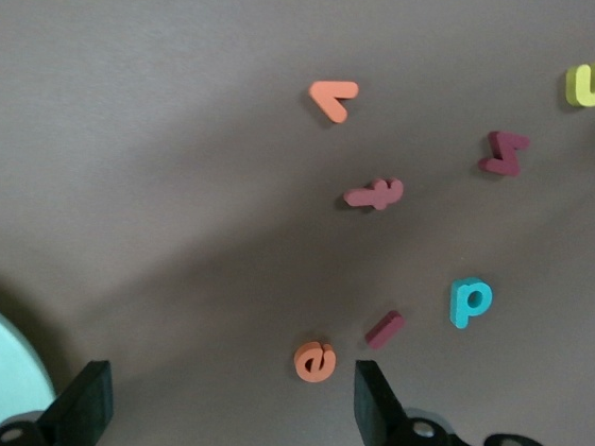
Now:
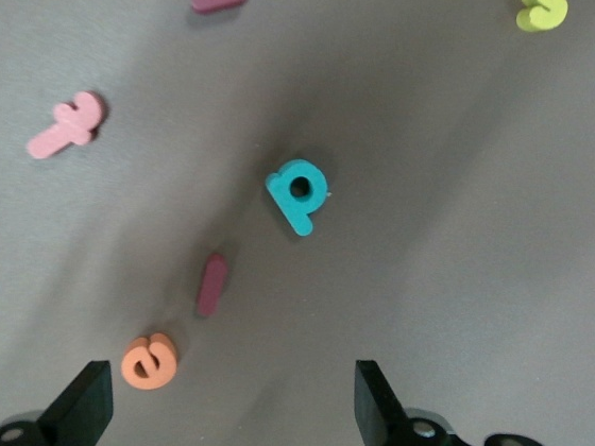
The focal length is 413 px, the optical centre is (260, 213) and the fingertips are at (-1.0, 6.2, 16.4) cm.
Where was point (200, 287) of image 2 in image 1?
[377, 328]
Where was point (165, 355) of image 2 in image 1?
[330, 361]
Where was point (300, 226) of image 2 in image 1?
[460, 321]
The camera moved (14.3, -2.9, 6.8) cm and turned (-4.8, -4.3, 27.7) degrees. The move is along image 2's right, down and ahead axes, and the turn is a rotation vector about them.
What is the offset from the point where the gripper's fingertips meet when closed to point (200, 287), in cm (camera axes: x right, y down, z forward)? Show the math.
Match in image 1: (377, 328)
Lens distortion: small
With the camera's turn undone = (377, 328) rotated by (4.8, 4.3, -27.7) degrees = (441, 220)
Disparity in x = 441 - 200 = 241 px
Pixels from centre = 441 - 260 = 181 px
Depth = (focal length * move right - pixels from centre * move ahead) / disparity = (413 * 14.3 - 181 * 6.8) / 241 = (5905.9 - 1230.8) / 241 = 4675.1 / 241 = 19.4 cm
Right of the camera = (x - centre x) * depth / focal length = (200 - 260) * 19.4 / 413 = -2.8 cm
Down from the camera = (y - centre y) * depth / focal length = (287 - 213) * 19.4 / 413 = 3.5 cm
Offset = (right, down, depth) - fingertips = (-2.8, 3.5, 19.4) - (-1.0, 6.2, 16.4) = (-1.8, -2.7, 3.0) cm
Between the fingers? no
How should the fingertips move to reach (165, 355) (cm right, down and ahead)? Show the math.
Match in image 1: (330, 361)
Lens distortion: small
With the camera's turn undone = (330, 361) rotated by (4.8, 4.3, -27.7) degrees = (412, 271)
Disparity in x = 412 - 165 = 247 px
Pixels from centre = 412 - 260 = 152 px
Depth = (focal length * move right - pixels from centre * move ahead) / disparity = (413 * 14.3 - 152 * 6.8) / 247 = (5905.9 - 1033.6) / 247 = 4872.3 / 247 = 19.7 cm
Right of the camera = (x - centre x) * depth / focal length = (165 - 260) * 19.7 / 413 = -4.5 cm
Down from the camera = (y - centre y) * depth / focal length = (355 - 213) * 19.7 / 413 = 6.8 cm
Offset = (right, down, depth) - fingertips = (-4.5, 6.8, 19.7) - (-1.0, 6.2, 16.4) = (-3.5, 0.6, 3.3) cm
Between the fingers? no
